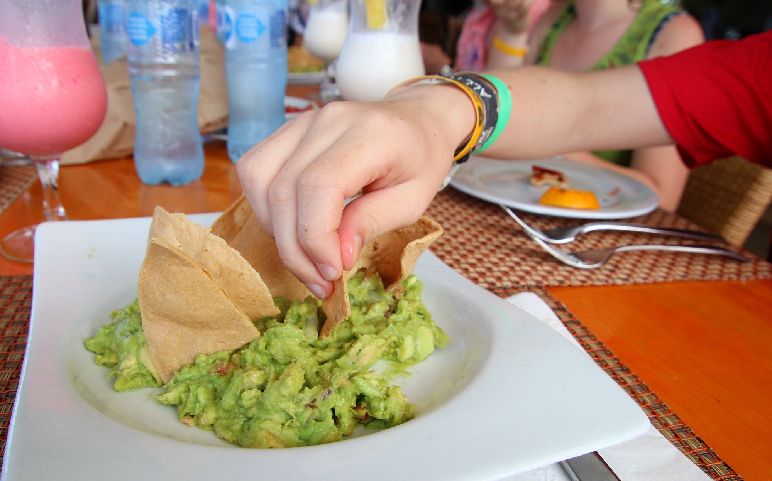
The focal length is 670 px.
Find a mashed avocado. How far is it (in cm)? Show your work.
Position in the image: (289, 368)
Edge pixels: (116, 389), (444, 346)
Apparent size = √((444 - 116)² + (389 - 346)²) = 331 px
True size ≈ 15.5 cm
Distance = focal length × true size / apparent size = 670 × 15.5 / 331 = 31.4 cm
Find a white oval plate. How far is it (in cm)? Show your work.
Position in the image: (529, 196)
Edge pixels: (453, 174), (658, 199)
Apparent size = √((658 - 453)² + (199 - 174)²) = 207 px
True size ≈ 18.5 cm
Distance = focal length × true size / apparent size = 670 × 18.5 / 207 = 59.9 cm
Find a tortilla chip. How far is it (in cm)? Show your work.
Position in the image: (185, 311)
Edge pixels: (148, 247), (211, 352)
Apparent size = √((211 - 148)² + (352 - 247)²) = 122 px
True size ≈ 5.6 cm
Distance = focal length × true size / apparent size = 670 × 5.6 / 122 = 30.8 cm
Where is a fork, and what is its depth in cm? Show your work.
Position in the image: (605, 226)
Edge pixels: (500, 205), (724, 240)
Apparent size = √((724 - 500)² + (240 - 205)²) = 227 px
True size ≈ 16.9 cm
Distance = focal length × true size / apparent size = 670 × 16.9 / 227 = 49.9 cm
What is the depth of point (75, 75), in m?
0.446
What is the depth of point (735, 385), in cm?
35.0
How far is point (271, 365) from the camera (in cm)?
31.9
